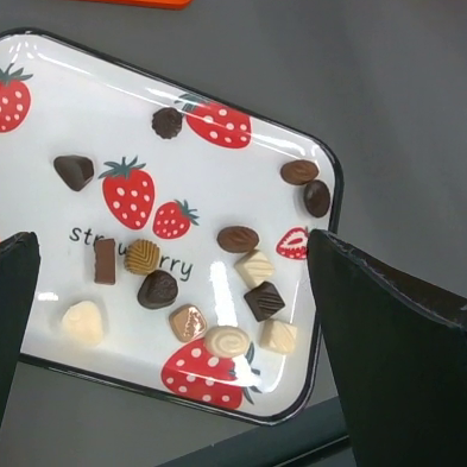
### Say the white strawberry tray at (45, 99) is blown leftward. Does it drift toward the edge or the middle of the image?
the edge

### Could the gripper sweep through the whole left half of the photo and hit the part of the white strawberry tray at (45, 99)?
yes

